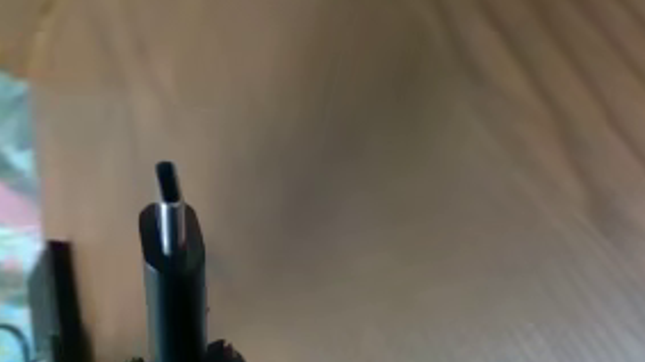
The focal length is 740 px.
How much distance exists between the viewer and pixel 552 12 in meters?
0.283

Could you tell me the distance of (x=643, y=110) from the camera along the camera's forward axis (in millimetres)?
251

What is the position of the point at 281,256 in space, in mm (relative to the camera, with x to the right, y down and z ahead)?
(-23, 39, 390)

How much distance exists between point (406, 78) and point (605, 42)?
0.297ft

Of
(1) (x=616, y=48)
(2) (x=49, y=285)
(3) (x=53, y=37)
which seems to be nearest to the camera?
(1) (x=616, y=48)

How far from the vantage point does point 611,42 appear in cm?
26.3

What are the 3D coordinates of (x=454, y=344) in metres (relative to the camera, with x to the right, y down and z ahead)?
(0.047, 0.060, 0.293)

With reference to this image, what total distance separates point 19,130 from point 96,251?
1.616 ft

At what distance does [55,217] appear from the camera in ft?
2.312

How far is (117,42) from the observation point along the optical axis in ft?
2.104

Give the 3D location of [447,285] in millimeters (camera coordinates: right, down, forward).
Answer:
(45, 39, 300)

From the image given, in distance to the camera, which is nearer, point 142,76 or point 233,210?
point 233,210

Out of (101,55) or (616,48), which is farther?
(101,55)

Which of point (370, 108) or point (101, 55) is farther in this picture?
point (101, 55)

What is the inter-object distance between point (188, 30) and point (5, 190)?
67.8cm

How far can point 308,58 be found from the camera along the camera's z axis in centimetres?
39.9

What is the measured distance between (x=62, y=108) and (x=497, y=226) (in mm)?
576

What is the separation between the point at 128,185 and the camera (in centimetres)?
56.6

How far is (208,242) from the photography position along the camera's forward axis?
45.1cm

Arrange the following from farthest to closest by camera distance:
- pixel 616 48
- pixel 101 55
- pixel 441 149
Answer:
pixel 101 55
pixel 441 149
pixel 616 48

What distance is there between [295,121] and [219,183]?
80mm

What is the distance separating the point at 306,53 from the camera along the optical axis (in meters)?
0.401

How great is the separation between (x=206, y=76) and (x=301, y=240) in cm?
16.5
